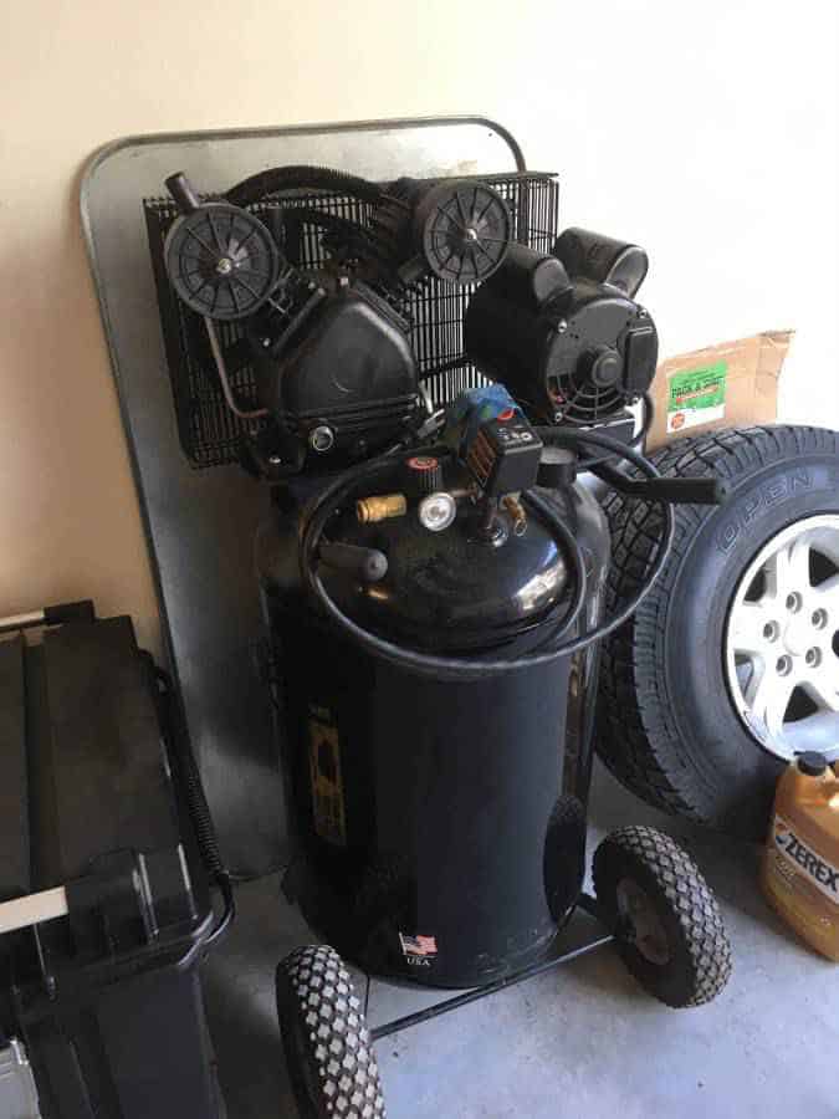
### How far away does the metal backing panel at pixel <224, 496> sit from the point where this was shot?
2.00 m from the camera.

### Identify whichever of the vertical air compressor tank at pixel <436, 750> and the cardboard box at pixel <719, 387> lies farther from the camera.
The cardboard box.

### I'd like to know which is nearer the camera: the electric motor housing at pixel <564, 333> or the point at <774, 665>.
The electric motor housing at pixel <564, 333> is closest.

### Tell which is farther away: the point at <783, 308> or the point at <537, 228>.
It's the point at <783, 308>.

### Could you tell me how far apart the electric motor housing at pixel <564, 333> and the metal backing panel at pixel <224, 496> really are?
My estimate is 0.58 m.

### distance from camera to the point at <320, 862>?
It's 1.91 m away.

